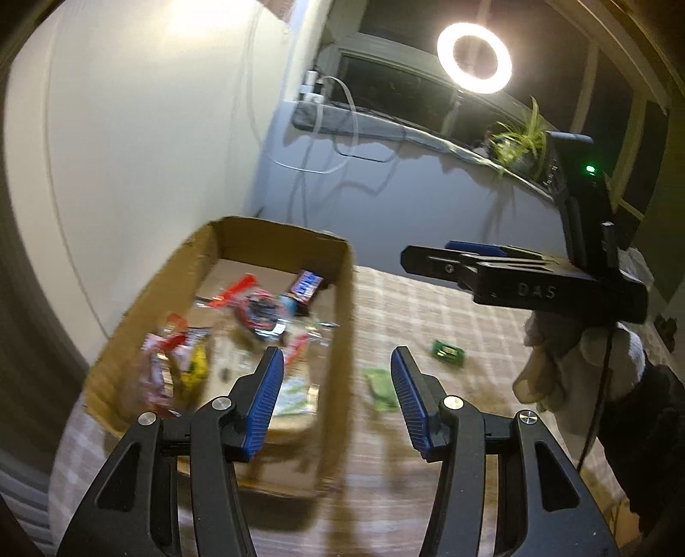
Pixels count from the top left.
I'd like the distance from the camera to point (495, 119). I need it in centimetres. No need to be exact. That's 108 cm.
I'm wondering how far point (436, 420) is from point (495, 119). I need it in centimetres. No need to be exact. Around 166 cm.
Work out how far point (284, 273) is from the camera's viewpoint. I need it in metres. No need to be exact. Roughly 0.32 m.
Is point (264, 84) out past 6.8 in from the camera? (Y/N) Y
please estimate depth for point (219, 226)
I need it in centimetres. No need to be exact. I'd estimate 29 cm.
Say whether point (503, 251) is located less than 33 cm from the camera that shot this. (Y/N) Y
